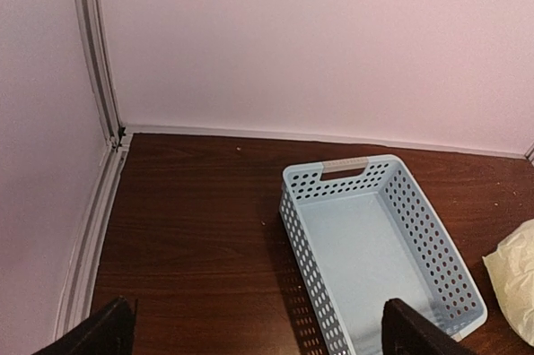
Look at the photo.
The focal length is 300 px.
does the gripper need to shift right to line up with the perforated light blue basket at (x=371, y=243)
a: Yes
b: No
a: Yes
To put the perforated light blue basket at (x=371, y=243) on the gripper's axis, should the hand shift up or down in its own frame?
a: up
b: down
b: down
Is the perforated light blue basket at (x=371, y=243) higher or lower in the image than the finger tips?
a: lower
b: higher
b: higher
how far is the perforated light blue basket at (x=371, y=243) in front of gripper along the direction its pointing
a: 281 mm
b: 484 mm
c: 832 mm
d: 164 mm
a: 281 mm
